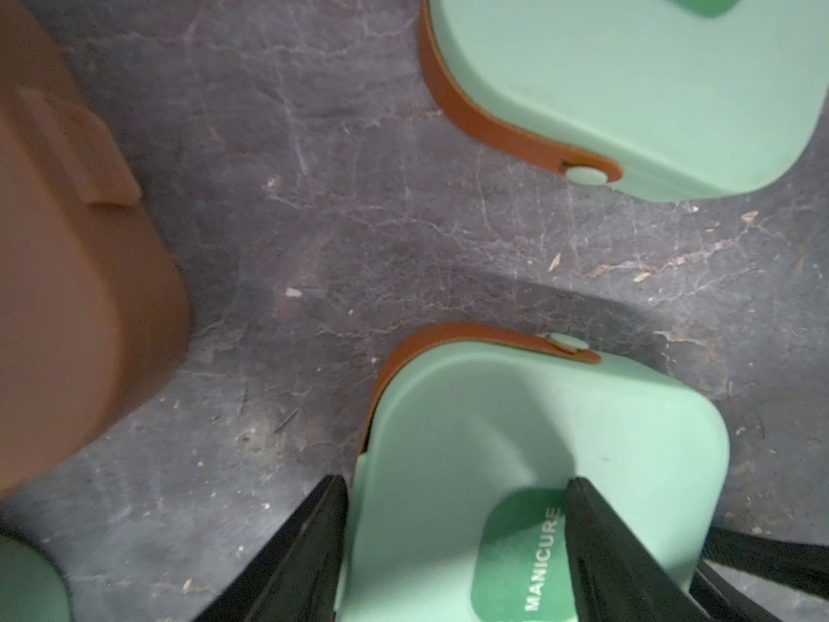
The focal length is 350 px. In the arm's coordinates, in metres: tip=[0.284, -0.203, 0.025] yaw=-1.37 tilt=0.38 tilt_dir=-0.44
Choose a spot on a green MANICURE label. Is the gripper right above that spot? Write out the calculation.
Green MANICURE label: pixel (511, 538)
Going straight down, the gripper lands at: (452, 499)
Error right in the picture ≈ 0.014 m
Error up in the picture ≈ -0.008 m
Picture right, in the arm's axes = (cos(yaw), sin(yaw)) = (cos(-1.37), sin(-1.37)) = (0.199, -0.980)
Picture up, in the arm's axes = (-sin(yaw), cos(yaw)) = (0.980, 0.199)
Move = error right × picture right + error up × picture up = 0.014 × (0.199, -0.980) + (-0.008) × (0.980, 0.199) = (-0.005, -0.015) m
Goal = tip + move = (0.284, -0.203) + (-0.005, -0.015) = (0.279, -0.218) m
Distance to move = √((-0.005)² + (-0.015)²) = 0.016 m
Lined up (within 0.02 m)? 0.016 < 0.02, so yes
